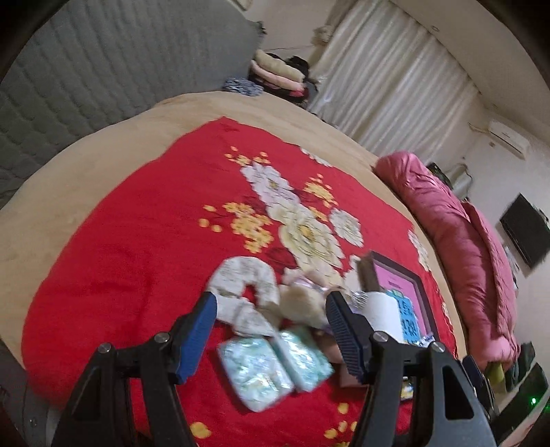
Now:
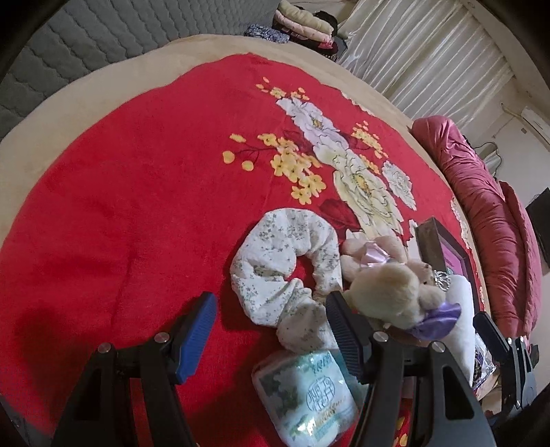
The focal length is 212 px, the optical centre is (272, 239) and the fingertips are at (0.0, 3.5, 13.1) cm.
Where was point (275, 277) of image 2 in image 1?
[230, 296]
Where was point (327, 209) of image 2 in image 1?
[272, 255]
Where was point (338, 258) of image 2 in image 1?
[273, 286]
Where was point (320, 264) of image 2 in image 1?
[259, 289]
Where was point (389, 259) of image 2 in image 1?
[313, 285]
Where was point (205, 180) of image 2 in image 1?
[188, 238]
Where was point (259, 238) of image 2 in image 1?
[220, 274]
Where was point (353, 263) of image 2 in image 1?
[286, 289]
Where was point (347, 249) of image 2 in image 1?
[283, 280]
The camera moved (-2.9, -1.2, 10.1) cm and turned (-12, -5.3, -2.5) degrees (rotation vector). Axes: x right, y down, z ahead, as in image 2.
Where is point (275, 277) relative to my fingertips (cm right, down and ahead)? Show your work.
Same point in image 1: (230, 296)
Lens distortion: too large to triangulate
Depth by eye: about 13.5 cm
Right of the camera = (x - centre x) * depth / focal length = (275 - 272) * 13.5 / 212 = 0.2 cm
Down from the camera = (y - centre y) * depth / focal length = (277 - 239) * 13.5 / 212 = 2.4 cm
From the fingertips = (right, down, depth) - fingertips = (0.2, 2.4, 13.5) - (0.0, 3.5, 13.1) = (0.2, -1.1, 0.4) cm
Between the fingers? maybe
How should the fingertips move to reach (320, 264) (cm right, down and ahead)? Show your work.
Same point in image 1: (259, 289)
Lens distortion: too large to triangulate
Depth by eye: about 15.4 cm
Right of the camera = (x - centre x) * depth / focal length = (320 - 272) * 15.4 / 212 = 3.5 cm
Down from the camera = (y - centre y) * depth / focal length = (264 - 239) * 15.4 / 212 = 1.8 cm
From the fingertips = (right, down, depth) - fingertips = (3.5, 1.8, 15.4) - (0.0, 3.5, 13.1) = (3.5, -1.7, 2.3) cm
Between the fingers? no
